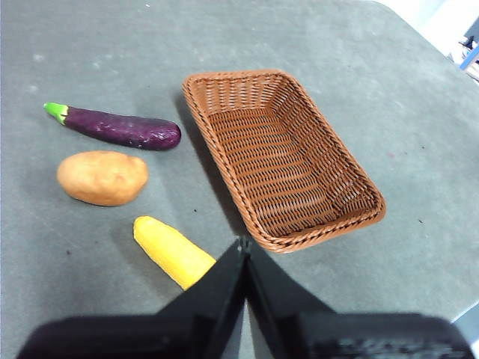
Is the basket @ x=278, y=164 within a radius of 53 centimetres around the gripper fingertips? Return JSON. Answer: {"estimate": true}
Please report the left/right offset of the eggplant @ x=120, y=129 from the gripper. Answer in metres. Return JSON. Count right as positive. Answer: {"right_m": -0.160}
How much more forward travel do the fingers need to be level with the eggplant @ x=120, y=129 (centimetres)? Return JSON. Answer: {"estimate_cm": 31.6}
